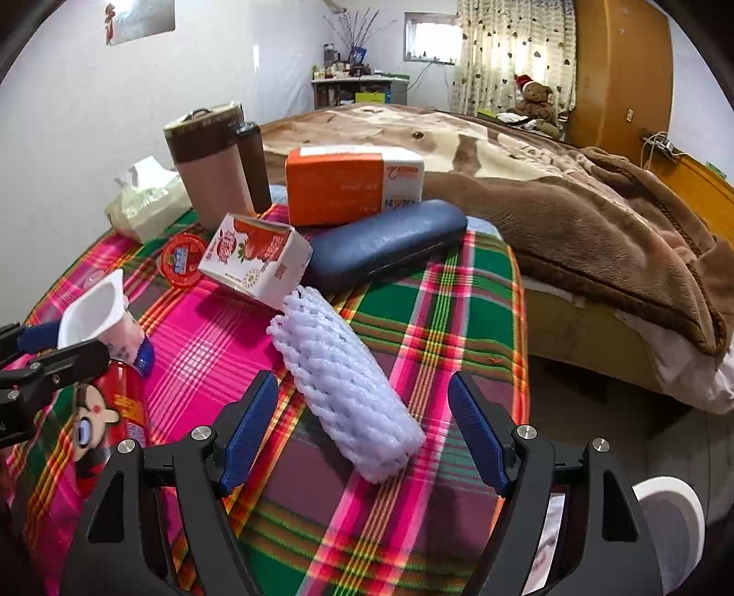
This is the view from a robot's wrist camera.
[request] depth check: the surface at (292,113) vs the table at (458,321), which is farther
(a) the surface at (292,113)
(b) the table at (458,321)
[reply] a
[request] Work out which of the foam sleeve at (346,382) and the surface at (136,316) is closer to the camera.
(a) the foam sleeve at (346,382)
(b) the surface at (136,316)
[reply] a
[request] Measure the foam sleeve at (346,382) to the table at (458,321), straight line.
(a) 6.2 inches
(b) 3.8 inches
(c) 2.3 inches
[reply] b
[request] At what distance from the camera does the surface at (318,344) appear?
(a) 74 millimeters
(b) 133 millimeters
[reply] b
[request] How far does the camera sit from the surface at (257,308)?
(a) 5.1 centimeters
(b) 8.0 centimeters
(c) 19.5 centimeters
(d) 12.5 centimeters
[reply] c
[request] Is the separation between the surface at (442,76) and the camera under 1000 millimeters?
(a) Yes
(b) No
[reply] b
